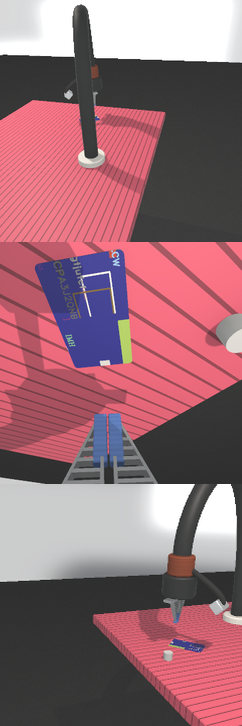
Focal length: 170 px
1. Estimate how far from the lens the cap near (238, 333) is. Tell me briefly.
Its depth is about 12.0 centimeters.
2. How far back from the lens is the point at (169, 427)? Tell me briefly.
Roughly 181.1 centimeters.
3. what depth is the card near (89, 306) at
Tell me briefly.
Roughly 12.0 centimeters.
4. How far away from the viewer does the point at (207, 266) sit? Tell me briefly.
10.9 centimeters, roughly.
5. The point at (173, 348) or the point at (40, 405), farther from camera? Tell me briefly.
I'd go with the point at (40, 405).
